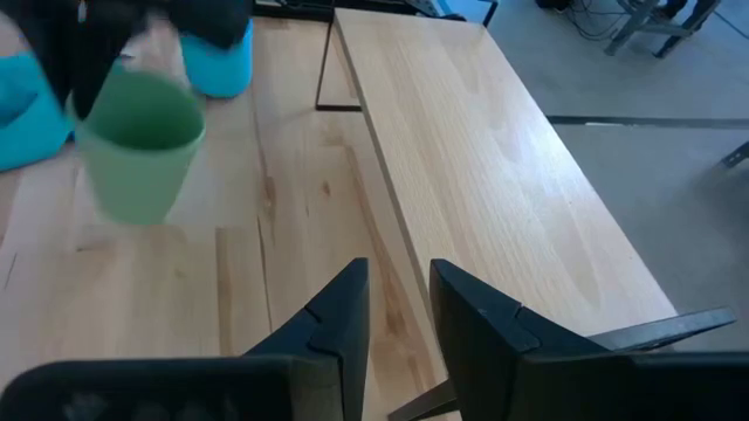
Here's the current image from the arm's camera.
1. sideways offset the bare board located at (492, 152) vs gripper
It's 9.7 cm to the right.
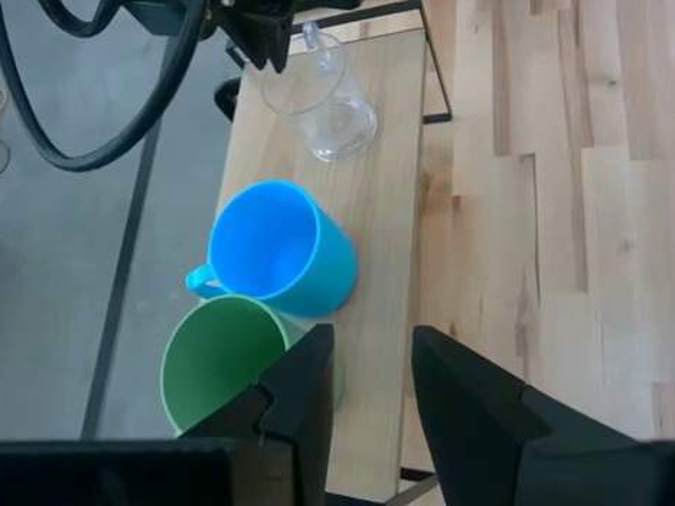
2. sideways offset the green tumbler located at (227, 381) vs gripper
It's 8.2 cm to the left.
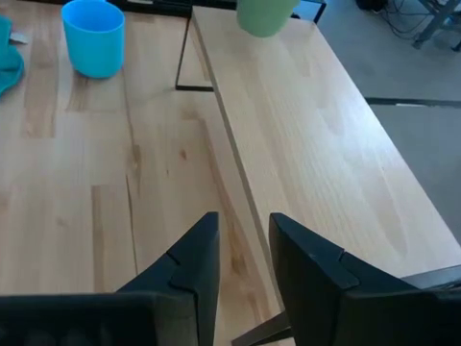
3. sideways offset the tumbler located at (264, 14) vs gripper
It's 4.0 cm to the right.
